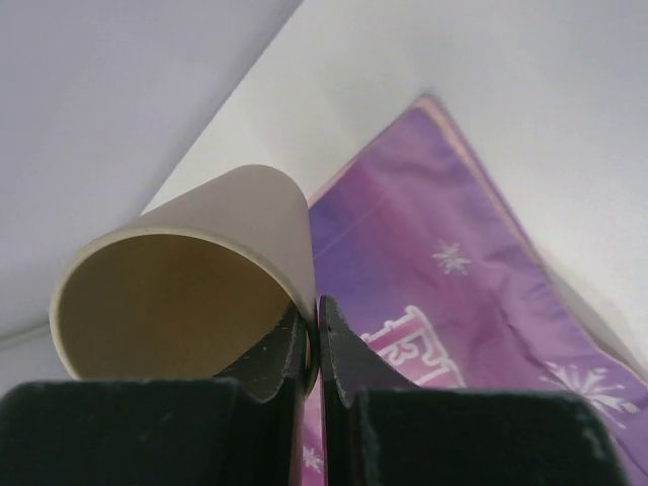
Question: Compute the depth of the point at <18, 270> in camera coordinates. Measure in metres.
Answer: The depth is 0.563 metres.

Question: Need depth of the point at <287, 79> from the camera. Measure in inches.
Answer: About 15.4 inches.

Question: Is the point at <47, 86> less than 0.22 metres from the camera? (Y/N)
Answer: N

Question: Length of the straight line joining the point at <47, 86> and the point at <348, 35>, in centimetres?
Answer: The distance is about 24.8 centimetres.

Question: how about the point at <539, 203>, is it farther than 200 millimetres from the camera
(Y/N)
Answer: Y

